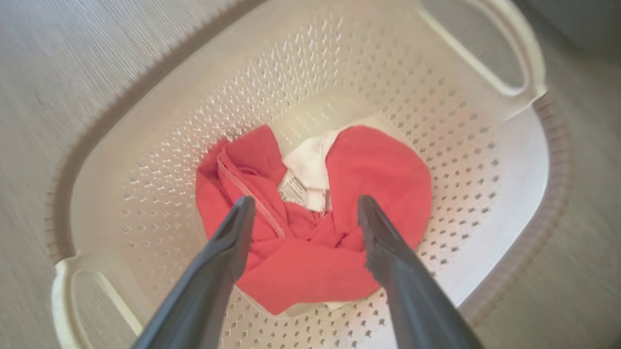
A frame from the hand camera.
**Question:** Please compute the straight-line distance between pixel [20, 258] and pixel [295, 112].
(A) 38 centimetres (B) 23 centimetres
**Answer:** A

**Question:** What's the distance to pixel [57, 222] from the camera position?
(A) 10 centimetres (B) 15 centimetres
**Answer:** B

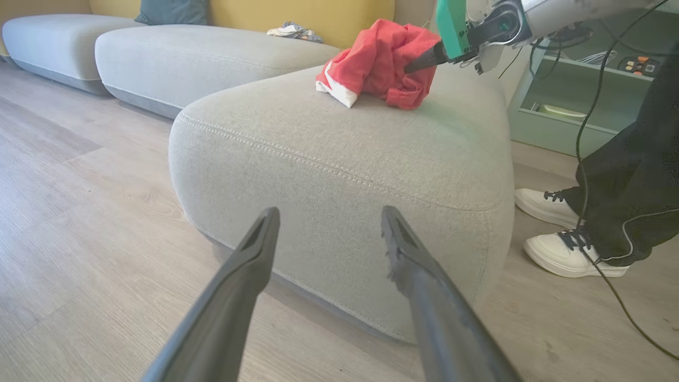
**Question:** Please compute the straight-line distance between pixel [384, 287] and pixel [445, 94].
(A) 13 centimetres (B) 28 centimetres (C) 19 centimetres (D) 40 centimetres
**Answer:** D

**Question:** What's the distance to pixel [445, 94] from the camera position?
(A) 131 centimetres (B) 52 centimetres (C) 82 centimetres
**Answer:** B

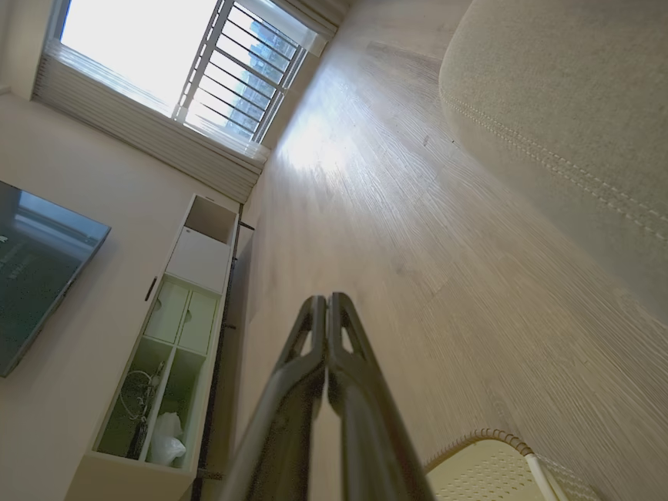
**Question:** Please compute the straight-line distance between pixel [560, 442] and pixel [179, 18].
(A) 381 centimetres (B) 805 centimetres
**Answer:** A

**Question:** What's the distance to pixel [445, 137] from the camera position?
(A) 53 centimetres (B) 27 centimetres (C) 103 centimetres
**Answer:** C

